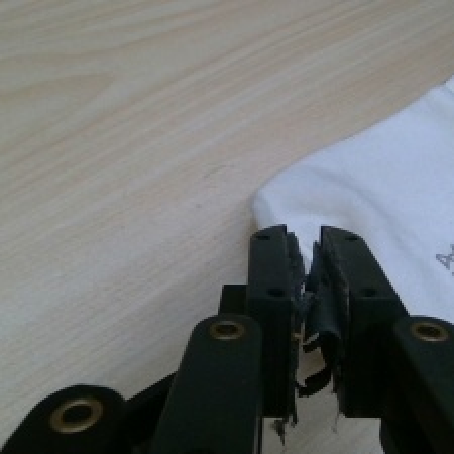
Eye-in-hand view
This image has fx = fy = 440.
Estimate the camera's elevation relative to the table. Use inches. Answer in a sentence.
It's 5.2 inches up.

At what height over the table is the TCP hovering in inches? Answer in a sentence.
The tips are 1.2 inches up.

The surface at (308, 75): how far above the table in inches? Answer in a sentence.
Its height is 0.0 inches.

